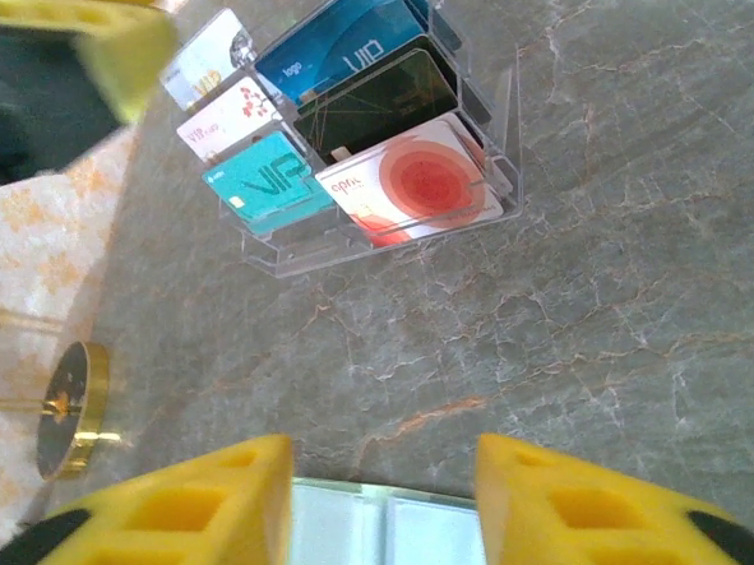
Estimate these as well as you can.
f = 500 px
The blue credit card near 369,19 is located nineteen centimetres from the end effector's fingertips.
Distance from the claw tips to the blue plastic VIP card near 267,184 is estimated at twenty-five centimetres.
